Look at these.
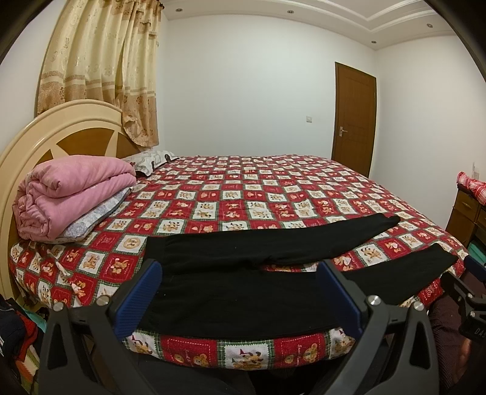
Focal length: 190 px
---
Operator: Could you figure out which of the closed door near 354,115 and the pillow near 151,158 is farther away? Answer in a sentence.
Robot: That would be the closed door.
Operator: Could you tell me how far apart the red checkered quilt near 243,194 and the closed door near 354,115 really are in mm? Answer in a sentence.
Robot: It comes to 2702 mm.
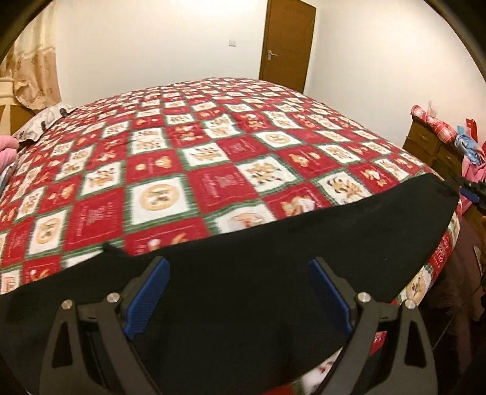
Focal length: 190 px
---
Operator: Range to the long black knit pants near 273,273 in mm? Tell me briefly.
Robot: Roughly 161 mm.
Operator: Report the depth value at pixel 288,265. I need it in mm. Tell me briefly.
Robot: Somewhere near 168 mm.
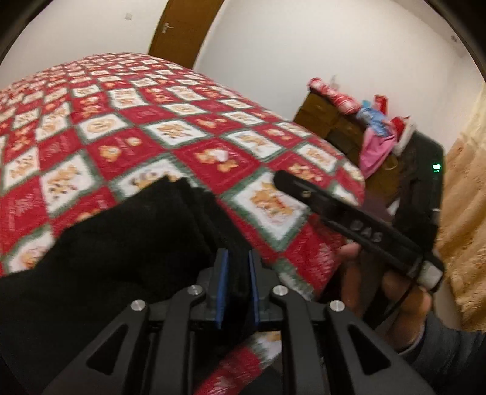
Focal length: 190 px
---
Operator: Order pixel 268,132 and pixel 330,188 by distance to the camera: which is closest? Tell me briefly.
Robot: Going with pixel 330,188.
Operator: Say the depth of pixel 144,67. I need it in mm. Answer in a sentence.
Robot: The depth is 572 mm.
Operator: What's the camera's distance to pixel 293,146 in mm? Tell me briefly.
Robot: 346 mm or so.
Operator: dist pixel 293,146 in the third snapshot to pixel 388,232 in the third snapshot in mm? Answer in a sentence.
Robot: I'd say 298 mm.
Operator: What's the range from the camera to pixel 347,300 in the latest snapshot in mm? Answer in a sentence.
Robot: Pixel 347,300 in the latest snapshot sits about 130 mm away.
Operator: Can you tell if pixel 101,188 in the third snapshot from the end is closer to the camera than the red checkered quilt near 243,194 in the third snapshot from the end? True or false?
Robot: True.
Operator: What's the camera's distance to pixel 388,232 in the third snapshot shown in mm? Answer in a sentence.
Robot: It's 82 mm away.
